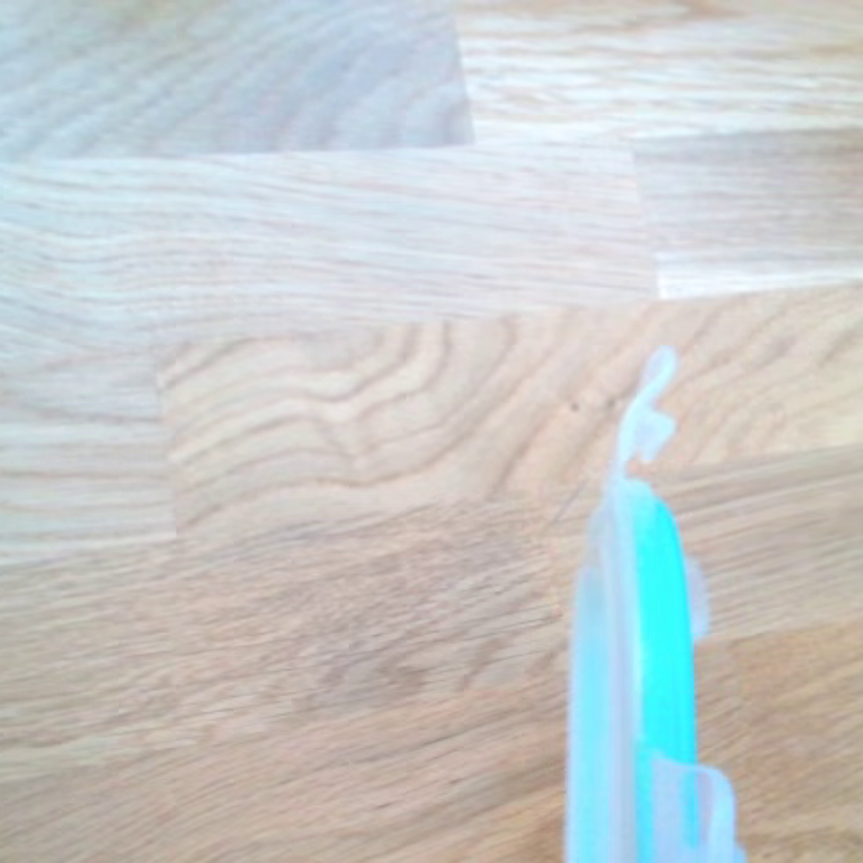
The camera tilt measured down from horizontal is 71 deg.
